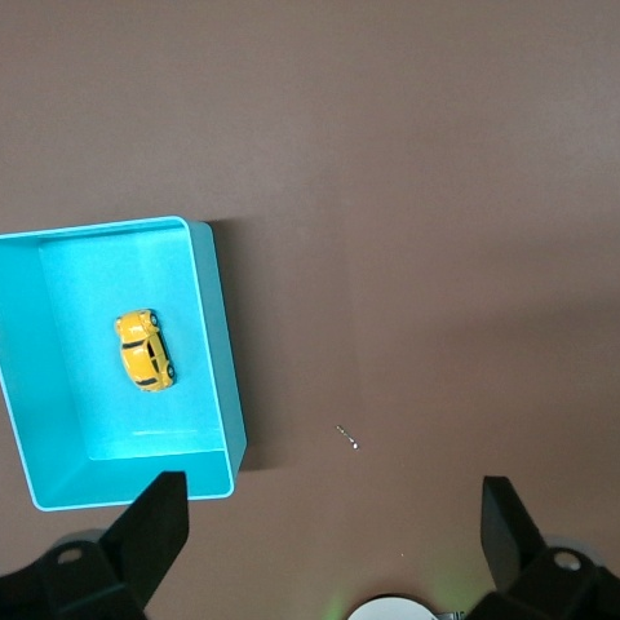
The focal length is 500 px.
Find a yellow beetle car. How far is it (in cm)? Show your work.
Position in the image: (149, 367)
Edge pixels: (131, 311), (156, 390)
Size in the image = sqrt((156 - 131)^2 + (390 - 311)^2) = 83 px
Real size: about 9.6 cm
Depth = focal length * real size / size in the image = 500 * 9.6 / 83 = 57.8 cm
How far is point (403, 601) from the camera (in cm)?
66.4
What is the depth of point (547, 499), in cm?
63.7
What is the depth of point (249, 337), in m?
0.592
